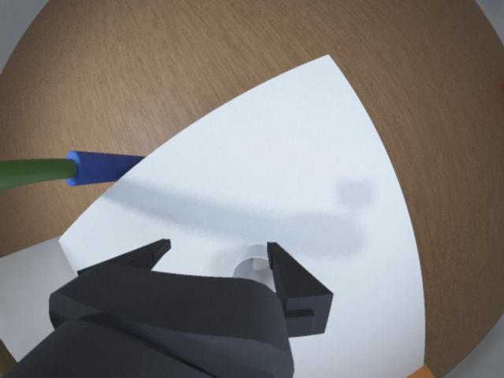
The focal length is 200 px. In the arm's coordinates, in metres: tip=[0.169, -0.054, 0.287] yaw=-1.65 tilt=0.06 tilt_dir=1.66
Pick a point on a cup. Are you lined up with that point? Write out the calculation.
Cup: pixel (254, 266)
Where the gripper would land: (241, 205)
Error right in the image ≈ 0.023 m
Error up in the image ≈ -0.119 m
Image right, in the arm's axes = (cos(yaw), sin(yaw)) = (cos(-1.65), sin(-1.65)) = (-0.079, -0.997)
Image up, in the arm's axes = (-sin(yaw), cos(yaw)) = (0.997, -0.079)
Move = error right · image right + error up · image up = 0.023 · (-0.079, -0.997) + (-0.119) · (0.997, -0.079) = (-0.120, -0.014) m
Target = tip + move = (0.169, -0.054) + (-0.120, -0.014) = (0.049, -0.068) m
Length of the move = √((-0.120)² + (-0.014)²) = 0.121 m
Lined up (within 0.02 m)? 0.121 ≥ 0.02, so no
